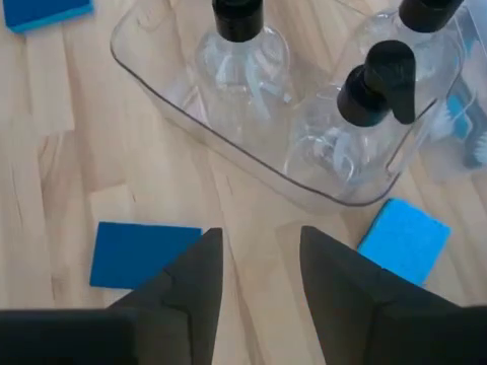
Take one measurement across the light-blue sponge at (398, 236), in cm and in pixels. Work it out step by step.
True size ~ 6.5 cm
Edge pixels: (374, 223), (436, 259)
Size in the image = sqrt((436 - 374)**2 + (259 - 223)**2) = 72 px
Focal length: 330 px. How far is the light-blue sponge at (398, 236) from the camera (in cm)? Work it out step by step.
Distance from the camera = focal length * true size / size in the image = 330 * 6.5 / 72 = 29.8 cm
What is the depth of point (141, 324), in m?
0.03
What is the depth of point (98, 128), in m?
0.37
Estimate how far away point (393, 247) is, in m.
0.31
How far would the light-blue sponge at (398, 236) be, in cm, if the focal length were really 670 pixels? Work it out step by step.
Distance from the camera = focal length * true size / size in the image = 670 * 6.5 / 72 = 60.5 cm
